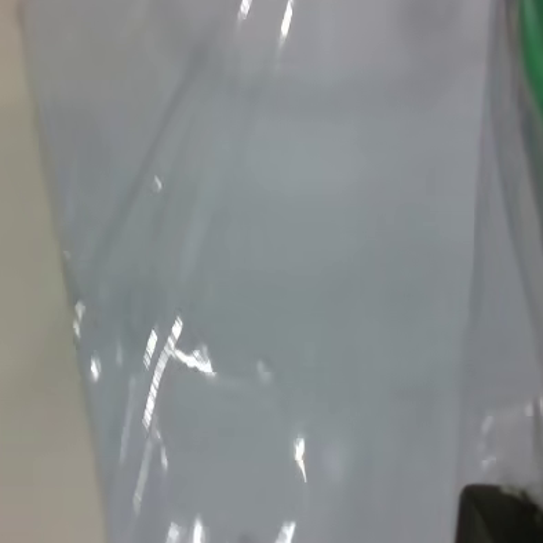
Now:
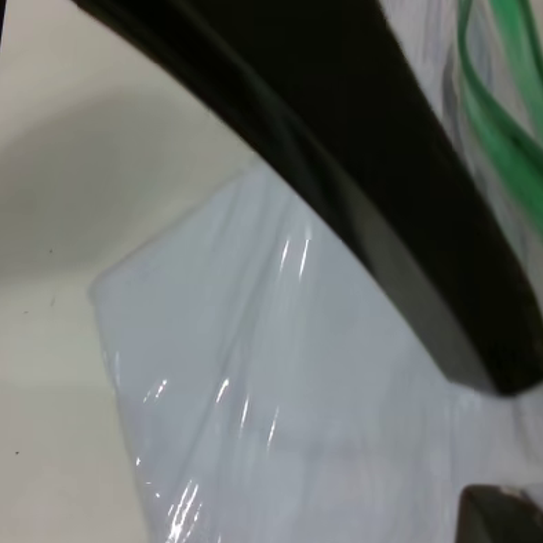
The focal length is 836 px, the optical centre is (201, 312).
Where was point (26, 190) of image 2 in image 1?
out of view
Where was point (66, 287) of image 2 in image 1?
out of view
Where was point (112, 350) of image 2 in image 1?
[46, 68]
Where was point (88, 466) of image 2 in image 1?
[37, 195]
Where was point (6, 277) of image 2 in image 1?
out of view
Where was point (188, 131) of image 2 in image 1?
out of view
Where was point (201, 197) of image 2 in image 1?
out of view
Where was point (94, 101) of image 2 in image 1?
out of view
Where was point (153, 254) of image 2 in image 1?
out of view
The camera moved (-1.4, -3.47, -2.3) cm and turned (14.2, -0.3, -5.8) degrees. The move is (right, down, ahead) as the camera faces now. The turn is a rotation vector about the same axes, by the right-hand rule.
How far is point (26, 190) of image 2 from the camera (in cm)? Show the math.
Same point in image 1: out of view, so can't triangulate
Depth ≈ 46.9 cm
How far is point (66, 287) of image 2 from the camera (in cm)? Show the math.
Same point in image 1: out of view, so can't triangulate
Depth ≈ 41.0 cm
